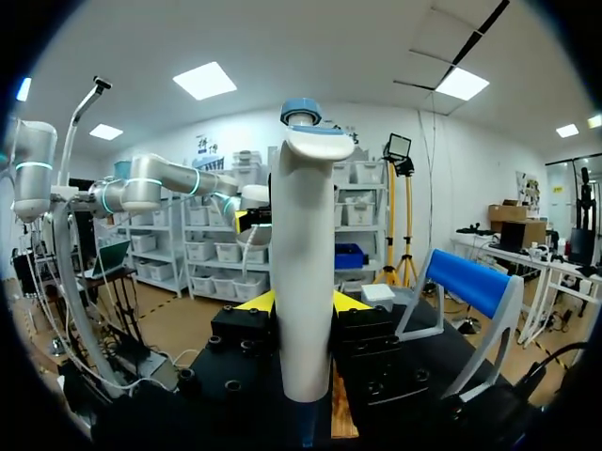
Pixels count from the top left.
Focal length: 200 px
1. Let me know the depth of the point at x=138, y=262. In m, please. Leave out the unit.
2.37
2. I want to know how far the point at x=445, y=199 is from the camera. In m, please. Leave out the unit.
2.32
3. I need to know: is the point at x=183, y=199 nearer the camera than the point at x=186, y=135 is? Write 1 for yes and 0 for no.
1
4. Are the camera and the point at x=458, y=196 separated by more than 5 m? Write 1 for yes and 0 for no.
0
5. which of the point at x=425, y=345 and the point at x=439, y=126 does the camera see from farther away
point at x=439, y=126
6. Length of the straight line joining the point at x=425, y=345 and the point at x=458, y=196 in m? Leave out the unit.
2.81
